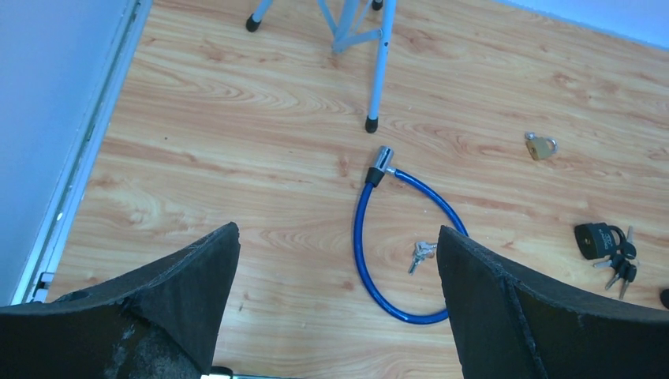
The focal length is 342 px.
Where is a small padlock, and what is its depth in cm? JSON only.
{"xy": [539, 146], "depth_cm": 58.4}
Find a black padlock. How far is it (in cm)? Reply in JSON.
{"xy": [590, 239], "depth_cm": 53.3}
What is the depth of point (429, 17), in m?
0.633
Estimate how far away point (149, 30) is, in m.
0.502
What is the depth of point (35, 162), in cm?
39.7
